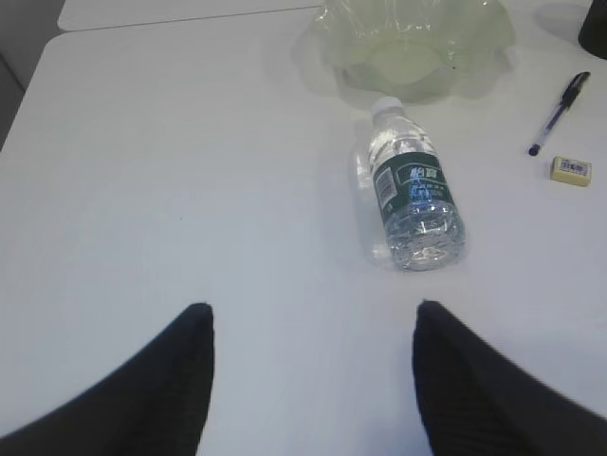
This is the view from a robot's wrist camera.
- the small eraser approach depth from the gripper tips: 318 mm
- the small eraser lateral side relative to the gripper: Right
